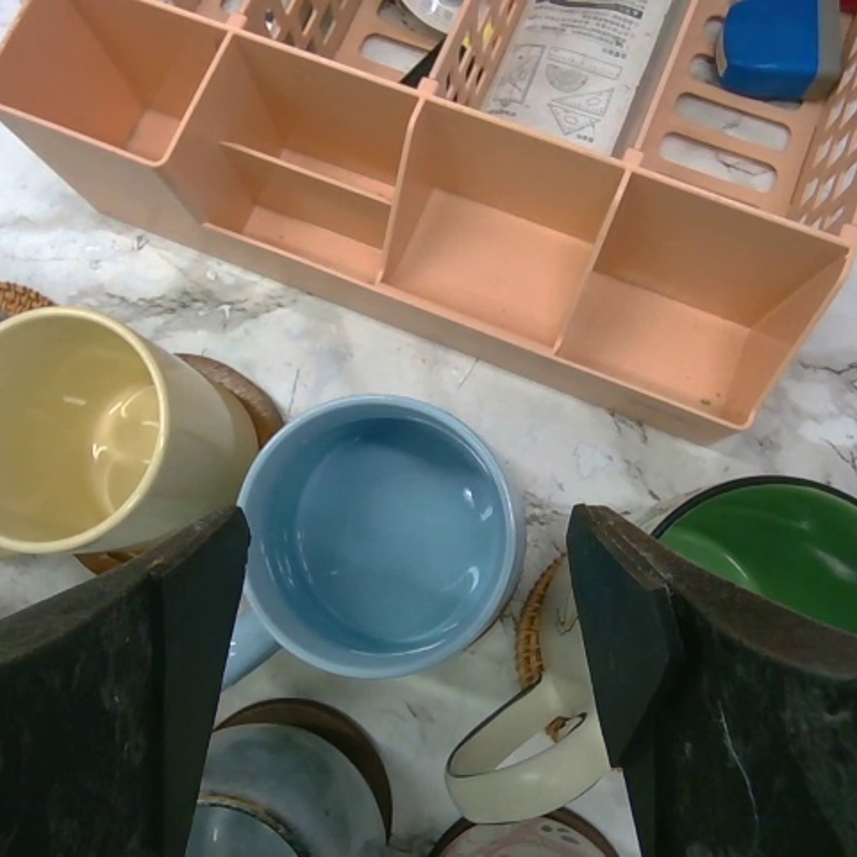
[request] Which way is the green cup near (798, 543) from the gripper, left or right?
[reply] Right.
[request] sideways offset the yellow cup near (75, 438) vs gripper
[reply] Left by 14.4 centimetres.
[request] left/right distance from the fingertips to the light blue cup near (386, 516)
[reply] Left by 1.5 centimetres.
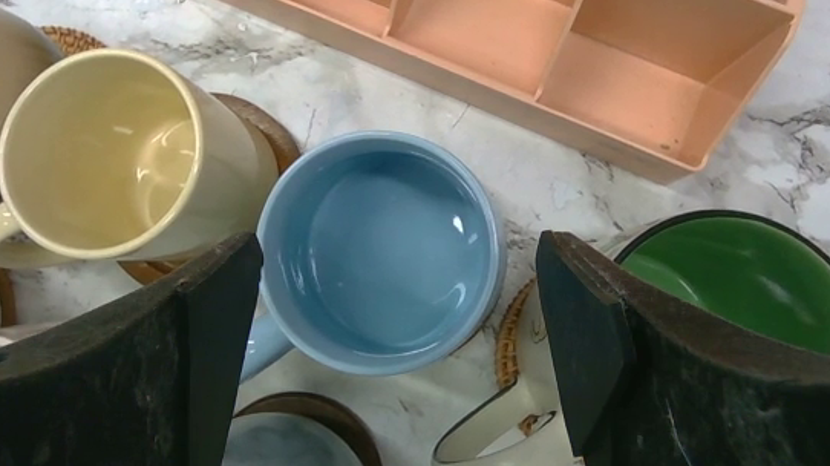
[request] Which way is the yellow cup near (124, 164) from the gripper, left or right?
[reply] Left.
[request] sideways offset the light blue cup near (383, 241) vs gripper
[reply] Left by 1.3 centimetres.
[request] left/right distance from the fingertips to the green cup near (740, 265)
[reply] Right by 13.1 centimetres.
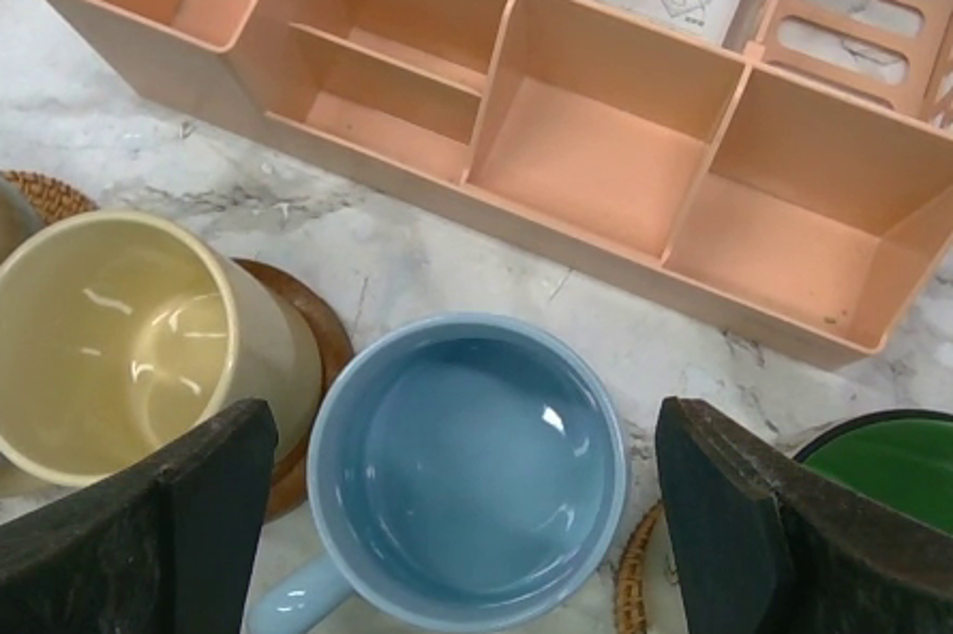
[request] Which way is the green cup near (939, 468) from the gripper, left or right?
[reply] Right.
